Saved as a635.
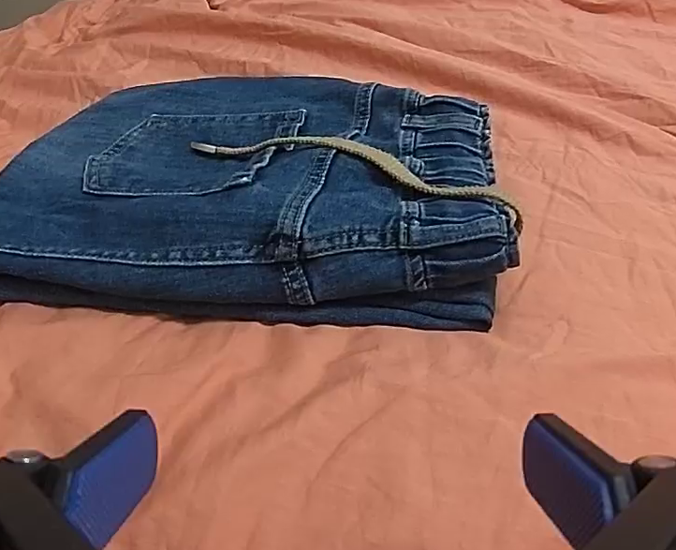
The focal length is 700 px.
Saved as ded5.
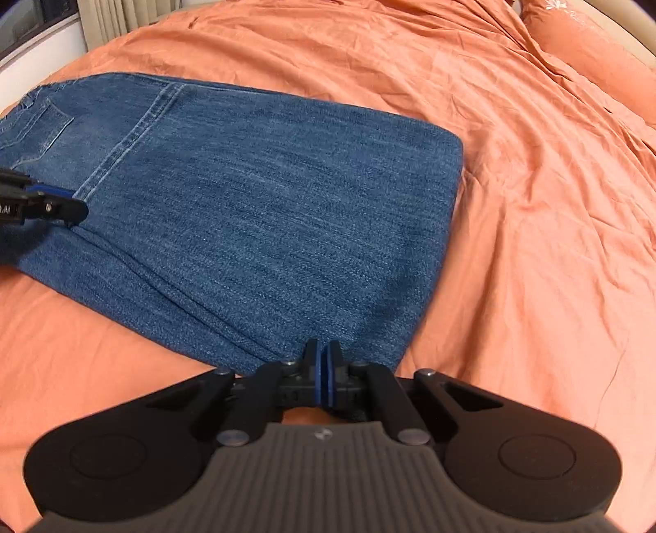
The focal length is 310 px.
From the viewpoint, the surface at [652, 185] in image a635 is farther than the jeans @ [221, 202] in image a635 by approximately 105 millimetres.
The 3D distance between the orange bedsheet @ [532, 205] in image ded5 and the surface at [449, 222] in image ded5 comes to 80 millimetres.
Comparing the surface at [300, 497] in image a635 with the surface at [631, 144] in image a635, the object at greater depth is the surface at [631, 144] in image a635.
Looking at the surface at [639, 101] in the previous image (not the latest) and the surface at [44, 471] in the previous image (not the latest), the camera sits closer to the surface at [44, 471] in the previous image (not the latest).
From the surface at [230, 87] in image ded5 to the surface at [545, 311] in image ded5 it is 319 millimetres.
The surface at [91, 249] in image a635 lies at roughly 363 millimetres from the camera.
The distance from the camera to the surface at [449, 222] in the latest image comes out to 168 millimetres.
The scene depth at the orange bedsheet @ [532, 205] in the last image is 180 millimetres.
